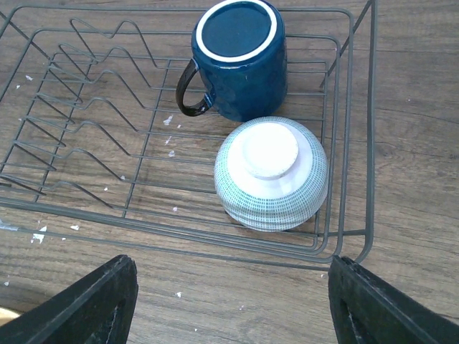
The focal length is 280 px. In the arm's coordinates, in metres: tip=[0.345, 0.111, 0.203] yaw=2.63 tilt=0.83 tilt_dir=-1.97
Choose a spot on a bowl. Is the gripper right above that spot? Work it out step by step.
Bowl: pixel (271, 168)
Where the gripper would land: (256, 281)
Gap right in the picture ≈ 0.018 m
Gap up in the picture ≈ 0.081 m
Picture right, in the arm's axes = (cos(yaw), sin(yaw)) = (cos(2.63), sin(2.63)) = (-0.872, 0.490)
Picture up, in the arm's axes = (-sin(yaw), cos(yaw)) = (-0.490, -0.872)
Move = gap right × picture right + gap up × picture up = 0.018 × (-0.872, 0.490) + 0.081 × (-0.490, -0.872) = (-0.055, -0.062) m
Goal = tip + move = (0.345, 0.111) + (-0.055, -0.062) = (0.290, 0.049) m
Length of the move = √((-0.055)² + (-0.062)²) = 0.083 m
Lined up (within 0.02 m)? 0.083 ≥ 0.02, so no
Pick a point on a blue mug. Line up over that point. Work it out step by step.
Blue mug: pixel (238, 39)
Where the gripper would land: (256, 281)
Gap right in the picture ≈ -0.004 m
Gap up in the picture ≈ 0.189 m
Picture right, in the arm's axes = (cos(yaw), sin(yaw)) = (cos(2.63), sin(2.63)) = (-0.872, 0.490)
Picture up, in the arm's axes = (-sin(yaw), cos(yaw)) = (-0.490, -0.872)
Move = gap right × picture right + gap up × picture up = -0.004 × (-0.872, 0.490) + 0.189 × (-0.490, -0.872) = (-0.089, -0.167) m
Goal = tip + move = (0.345, 0.111) + (-0.089, -0.167) = (0.256, -0.056) m
Length of the move = √((-0.089)² + (-0.167)²) = 0.189 m
Already lined up (within 0.02 m)? 0.189 ≥ 0.02, so no
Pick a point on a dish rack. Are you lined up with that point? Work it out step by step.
Dish rack: pixel (104, 150)
Where the gripper would land: (256, 281)
Gap right in the picture ≈ -0.180 m
Gap up in the picture ≈ 0.148 m
Picture right, in the arm's axes = (cos(yaw), sin(yaw)) = (cos(2.63), sin(2.63)) = (-0.872, 0.490)
Picture up, in the arm's axes = (-sin(yaw), cos(yaw)) = (-0.490, -0.872)
Move = gap right × picture right + gap up × picture up = -0.180 × (-0.872, 0.490) + 0.148 × (-0.490, -0.872) = (0.084, -0.217) m
Goal = tip + move = (0.345, 0.111) + (0.084, -0.217) = (0.429, -0.106) m
Length of the move = √(0.084² + (-0.217)²) = 0.233 m
Lined up (within 0.02 m)? 0.233 ≥ 0.02, so no
